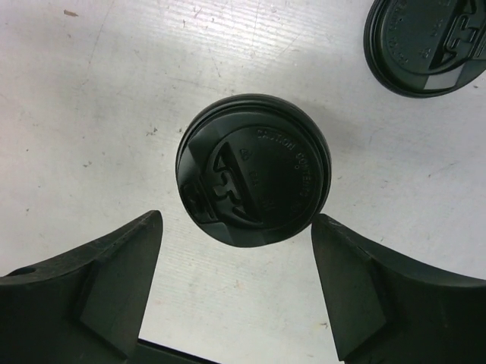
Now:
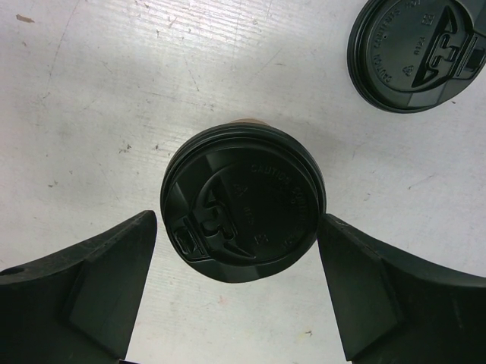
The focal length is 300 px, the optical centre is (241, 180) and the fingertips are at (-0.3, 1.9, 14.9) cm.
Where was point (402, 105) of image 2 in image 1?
[419, 88]
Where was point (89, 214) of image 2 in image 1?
[118, 194]
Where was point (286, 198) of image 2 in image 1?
[291, 164]
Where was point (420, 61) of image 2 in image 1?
[437, 43]
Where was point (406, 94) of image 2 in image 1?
[423, 77]
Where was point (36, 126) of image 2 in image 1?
[75, 110]
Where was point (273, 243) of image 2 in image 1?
[280, 209]
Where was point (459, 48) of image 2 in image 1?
[479, 29]
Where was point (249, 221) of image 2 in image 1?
[256, 187]
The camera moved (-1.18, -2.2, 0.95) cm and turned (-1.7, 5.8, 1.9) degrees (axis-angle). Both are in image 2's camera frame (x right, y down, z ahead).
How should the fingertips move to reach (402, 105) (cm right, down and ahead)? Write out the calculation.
Match in image 1: (419, 88)
Lens distortion: small
Corrected for the turn = (419, 88) rotated by (1.7, -5.8, -1.9) degrees = (379, 78)
Disparity in y = 78 − 105 = -27 px
Pixels from centre = 78 − 180 = -102 px
Depth = (focal length × move down − pixels from centre × move ahead) / disparity = (300 × (-2.2) − (-102) × 0.95) / (-27) = (-660 − (-96.9)) / (-27) = -563.1 / (-27) = 20.9 cm
Right of the camera ≈ 11.4 cm
Down from the camera ≈ -5.4 cm
Offset = (right, down, depth) − fingertips = (11.4, -5.4, 20.9) − (-0.3, 1.9, 14.9) = (11.7, -7.3, 6.0) cm
Would closing now pinch that exact spot? no
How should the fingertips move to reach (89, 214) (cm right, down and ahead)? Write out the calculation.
Match in image 1: (118, 194)
Lens distortion: small
Corrected for the turn = (118, 194) rotated by (1.7, -5.8, -1.9) degrees = (81, 190)
Disparity in y = 190 − 214 = -24 px
Pixels from centre = 190 − 180 = 10 px
Depth = (focal length × move down − pixels from centre × move ahead) / disparity = (300 × (-2.2) − 10 × 0.95) / (-24) = (-660 − 9.5) / (-24) = -669.5 / (-24) = 27.9 cm
Right of the camera = (x − centre x) × depth / focal length = (89 − 241) × 27.9 / 300 = -14.1 cm
Down from the camera = (y − centre y) × depth / focal length = (214 − 180) × 27.9 / 300 = 3.2 cm
Offset = (right, down, depth) − fingertips = (-14.1, 3.2, 27.9) − (-0.3, 1.9, 14.9) = (-13.8, 1.3, 13.0) cm
Would closing now pinch that exact spot? no
